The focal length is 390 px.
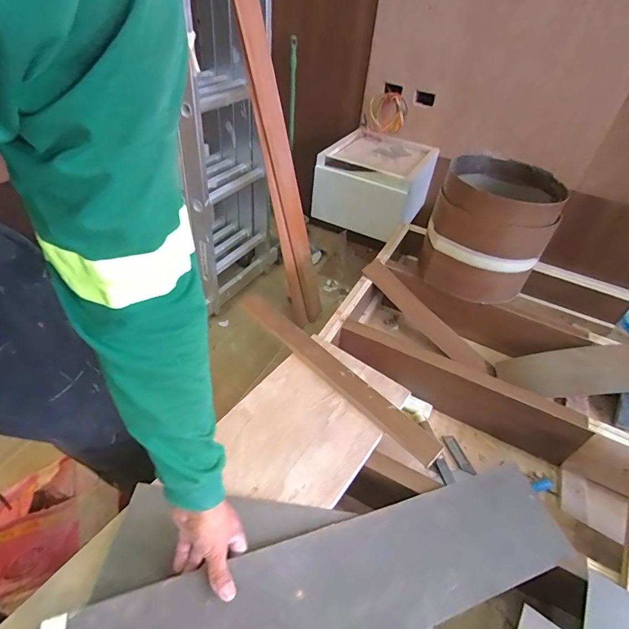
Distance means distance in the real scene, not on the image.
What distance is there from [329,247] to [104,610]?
1.529 meters

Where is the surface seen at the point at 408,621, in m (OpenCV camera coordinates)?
(0.130, 0.422, 0.535)

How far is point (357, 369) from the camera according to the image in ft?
2.752

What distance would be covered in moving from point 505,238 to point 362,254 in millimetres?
935

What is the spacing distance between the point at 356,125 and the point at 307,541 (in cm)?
149.7

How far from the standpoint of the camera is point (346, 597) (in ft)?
1.789

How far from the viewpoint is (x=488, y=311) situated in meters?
1.113

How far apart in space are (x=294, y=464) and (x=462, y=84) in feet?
4.534

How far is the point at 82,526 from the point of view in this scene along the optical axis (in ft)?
2.745

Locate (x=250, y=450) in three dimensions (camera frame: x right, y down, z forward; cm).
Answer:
(-11.4, 24.3, 69.3)

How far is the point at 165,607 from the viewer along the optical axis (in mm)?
487

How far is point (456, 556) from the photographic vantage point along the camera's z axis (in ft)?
1.946

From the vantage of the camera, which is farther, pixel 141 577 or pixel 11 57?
pixel 141 577

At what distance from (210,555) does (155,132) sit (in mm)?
484

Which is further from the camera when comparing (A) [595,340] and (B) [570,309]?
(B) [570,309]

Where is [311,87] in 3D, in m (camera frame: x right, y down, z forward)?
(-0.013, -0.968, 1.662)

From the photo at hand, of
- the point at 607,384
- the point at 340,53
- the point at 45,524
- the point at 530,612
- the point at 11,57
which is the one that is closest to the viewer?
the point at 11,57

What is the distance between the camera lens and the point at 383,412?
0.742m

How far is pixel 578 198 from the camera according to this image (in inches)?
56.17

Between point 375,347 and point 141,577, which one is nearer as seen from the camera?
point 141,577

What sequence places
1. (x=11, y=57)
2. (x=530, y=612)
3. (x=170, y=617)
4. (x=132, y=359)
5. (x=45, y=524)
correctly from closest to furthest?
(x=11, y=57) < (x=132, y=359) < (x=170, y=617) < (x=530, y=612) < (x=45, y=524)

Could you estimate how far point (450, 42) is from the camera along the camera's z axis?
1287 millimetres

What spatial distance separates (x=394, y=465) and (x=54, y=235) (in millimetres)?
633
